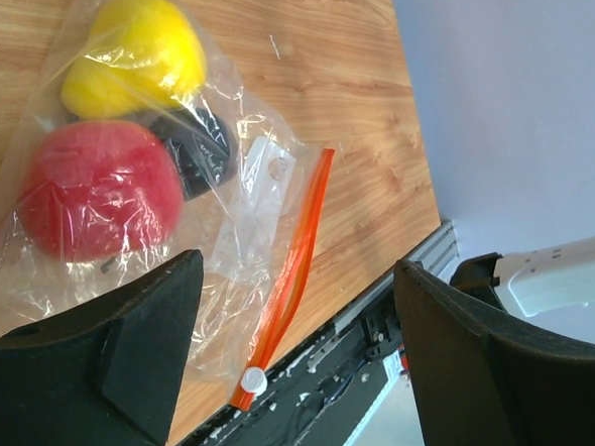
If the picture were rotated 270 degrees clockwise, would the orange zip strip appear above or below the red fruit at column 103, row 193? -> above
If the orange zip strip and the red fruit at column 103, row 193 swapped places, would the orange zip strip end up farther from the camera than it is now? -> no
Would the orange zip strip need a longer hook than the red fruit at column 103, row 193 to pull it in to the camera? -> yes
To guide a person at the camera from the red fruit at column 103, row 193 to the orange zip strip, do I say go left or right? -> right
